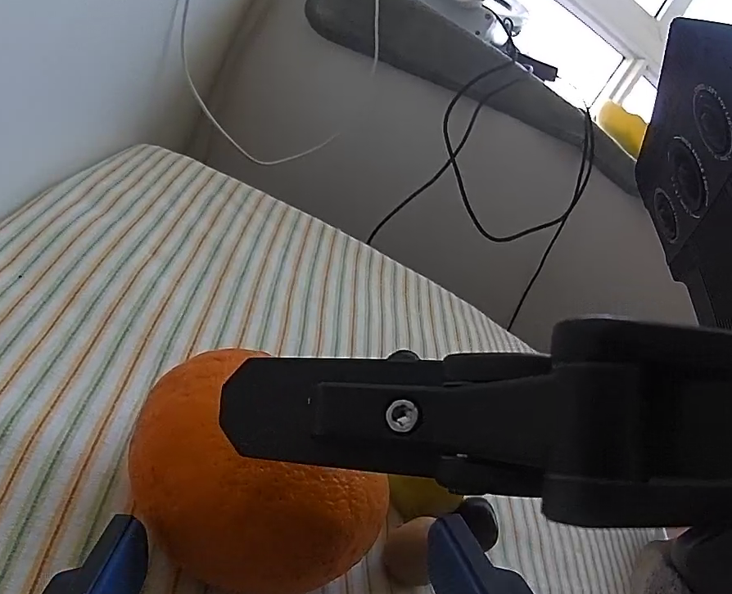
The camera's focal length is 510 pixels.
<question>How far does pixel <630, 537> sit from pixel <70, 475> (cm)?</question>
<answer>31 centimetres</answer>
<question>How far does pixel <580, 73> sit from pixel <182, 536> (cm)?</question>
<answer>139 centimetres</answer>
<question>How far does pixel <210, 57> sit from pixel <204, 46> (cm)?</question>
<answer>3 centimetres</answer>
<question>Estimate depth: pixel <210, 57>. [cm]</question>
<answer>40 centimetres</answer>
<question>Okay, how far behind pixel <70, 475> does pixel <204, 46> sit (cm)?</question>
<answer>25 centimetres</answer>
